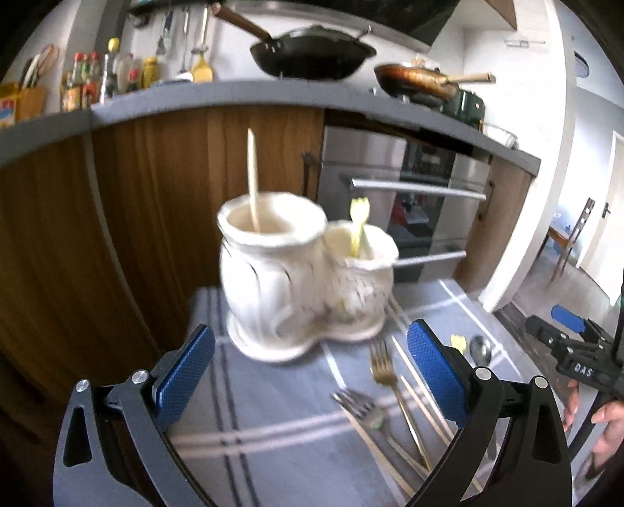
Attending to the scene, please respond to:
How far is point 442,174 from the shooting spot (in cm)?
56.5

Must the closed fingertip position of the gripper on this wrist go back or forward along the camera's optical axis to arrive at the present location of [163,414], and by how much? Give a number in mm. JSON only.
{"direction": "back", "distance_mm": 76}

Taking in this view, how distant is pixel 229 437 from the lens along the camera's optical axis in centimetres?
16.4

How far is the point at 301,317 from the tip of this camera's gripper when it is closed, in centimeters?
7.3

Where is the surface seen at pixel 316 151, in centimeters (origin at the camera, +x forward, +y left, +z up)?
(44.3, -0.8, 20.9)

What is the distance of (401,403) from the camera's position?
0.205 m

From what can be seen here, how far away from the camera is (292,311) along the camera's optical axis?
19.0 centimetres

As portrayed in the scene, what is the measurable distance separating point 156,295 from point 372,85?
116.6 cm

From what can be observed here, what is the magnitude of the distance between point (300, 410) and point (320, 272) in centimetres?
13.8

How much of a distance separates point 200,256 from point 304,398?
399 millimetres

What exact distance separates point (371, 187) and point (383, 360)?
351mm

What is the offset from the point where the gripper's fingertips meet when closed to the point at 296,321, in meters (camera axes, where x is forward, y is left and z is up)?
(0.070, 0.013, -0.019)

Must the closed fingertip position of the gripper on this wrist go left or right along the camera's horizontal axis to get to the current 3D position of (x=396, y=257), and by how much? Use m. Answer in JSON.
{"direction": "right", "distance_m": 0.080}

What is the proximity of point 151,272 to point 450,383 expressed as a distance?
588 millimetres

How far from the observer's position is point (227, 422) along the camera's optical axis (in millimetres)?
177

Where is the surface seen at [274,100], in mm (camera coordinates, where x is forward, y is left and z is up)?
(339, 63, 264)

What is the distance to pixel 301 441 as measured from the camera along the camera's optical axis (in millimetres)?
172

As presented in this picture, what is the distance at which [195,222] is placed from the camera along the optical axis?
44.8cm

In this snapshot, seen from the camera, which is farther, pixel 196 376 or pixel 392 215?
pixel 392 215

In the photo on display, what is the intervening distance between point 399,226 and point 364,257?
0.410m

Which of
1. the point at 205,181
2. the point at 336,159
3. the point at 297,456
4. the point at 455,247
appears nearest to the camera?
the point at 297,456

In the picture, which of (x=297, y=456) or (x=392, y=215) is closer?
(x=297, y=456)

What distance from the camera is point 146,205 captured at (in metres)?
0.389

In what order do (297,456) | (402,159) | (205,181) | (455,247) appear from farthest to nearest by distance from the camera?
(455,247) → (402,159) → (205,181) → (297,456)

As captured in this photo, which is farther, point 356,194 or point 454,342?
point 356,194

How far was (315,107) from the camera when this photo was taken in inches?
15.34

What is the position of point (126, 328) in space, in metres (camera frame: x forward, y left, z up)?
(0.424, 0.441, -0.169)
